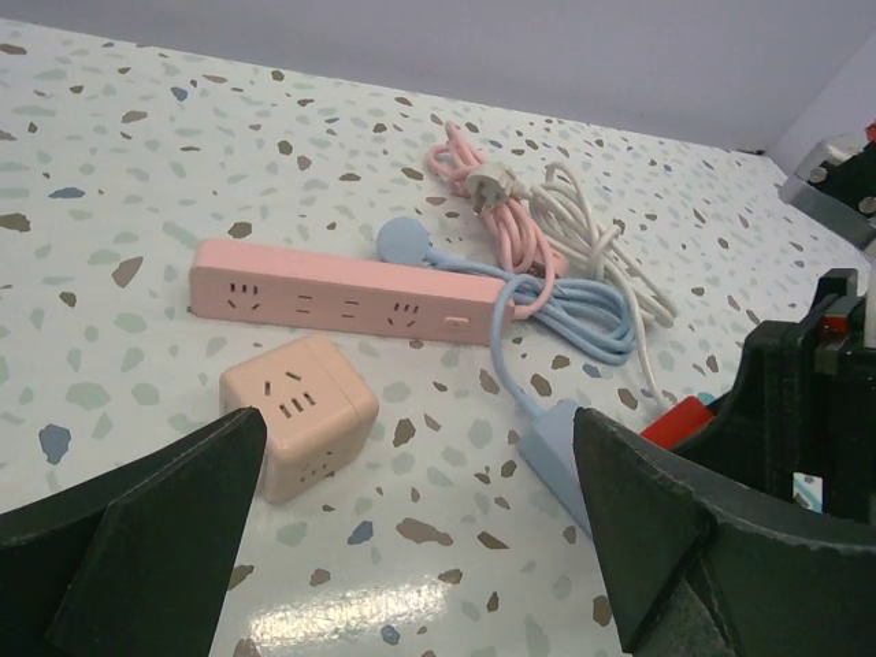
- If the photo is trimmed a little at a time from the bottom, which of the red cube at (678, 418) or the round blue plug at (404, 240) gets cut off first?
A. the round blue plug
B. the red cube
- B. the red cube
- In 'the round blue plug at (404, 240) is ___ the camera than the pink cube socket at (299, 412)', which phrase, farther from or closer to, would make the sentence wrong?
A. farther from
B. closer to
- B. closer to
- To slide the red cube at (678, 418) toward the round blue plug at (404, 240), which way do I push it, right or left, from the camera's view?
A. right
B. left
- B. left
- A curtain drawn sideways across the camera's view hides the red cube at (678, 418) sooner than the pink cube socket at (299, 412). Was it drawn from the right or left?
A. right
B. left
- A. right
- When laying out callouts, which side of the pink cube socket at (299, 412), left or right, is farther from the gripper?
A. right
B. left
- B. left
